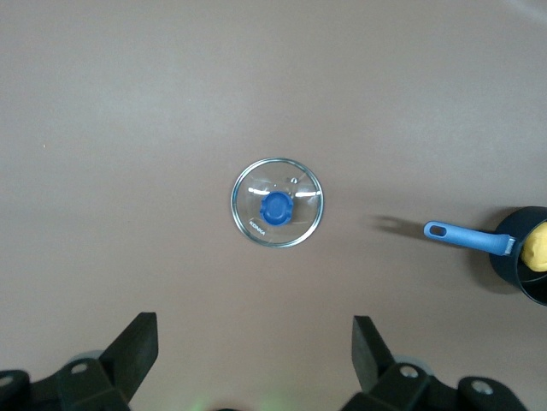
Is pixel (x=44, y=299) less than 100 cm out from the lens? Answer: yes
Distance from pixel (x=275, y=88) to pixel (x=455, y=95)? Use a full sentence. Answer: The Euclidean distance from pixel (x=455, y=95) to pixel (x=275, y=88) measures 324 mm.
